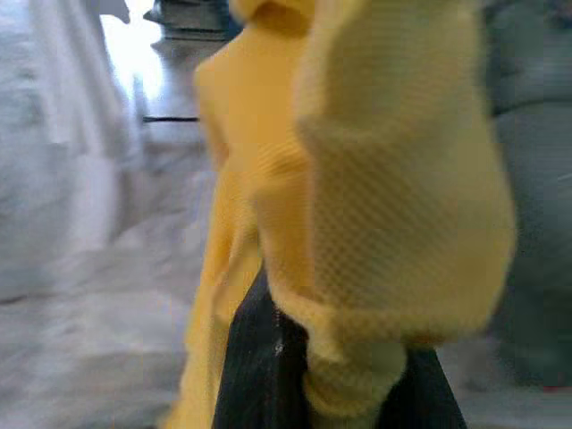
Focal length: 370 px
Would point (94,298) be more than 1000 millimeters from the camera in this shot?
no
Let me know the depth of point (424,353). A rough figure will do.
approx. 62 millimeters
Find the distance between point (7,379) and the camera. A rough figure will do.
approx. 745 millimeters
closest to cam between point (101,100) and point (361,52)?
point (361,52)
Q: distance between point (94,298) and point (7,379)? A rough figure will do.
approx. 215 millimeters
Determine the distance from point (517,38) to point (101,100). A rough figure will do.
approx. 1004 millimeters
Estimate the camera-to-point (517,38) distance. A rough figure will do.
approx. 869 millimeters
